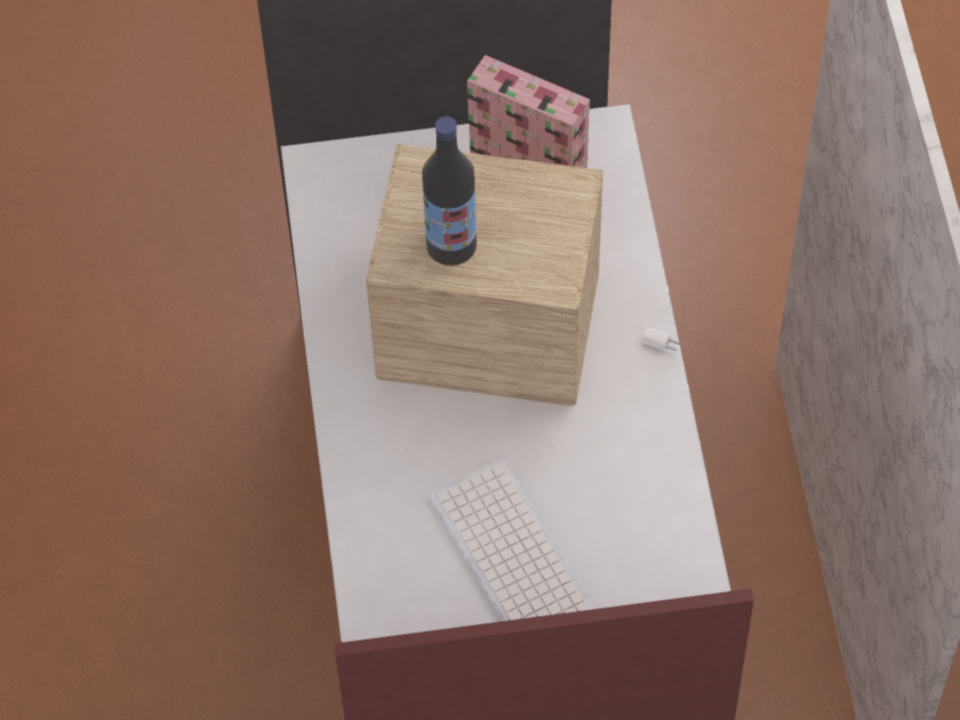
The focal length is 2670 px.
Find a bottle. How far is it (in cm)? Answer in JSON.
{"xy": [449, 199], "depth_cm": 383.3}
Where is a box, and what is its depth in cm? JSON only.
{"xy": [525, 117], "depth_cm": 416.3}
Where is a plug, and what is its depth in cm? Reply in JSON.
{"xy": [658, 339], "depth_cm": 421.6}
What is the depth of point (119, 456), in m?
5.230
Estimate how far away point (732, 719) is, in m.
4.221
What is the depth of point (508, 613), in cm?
397.9
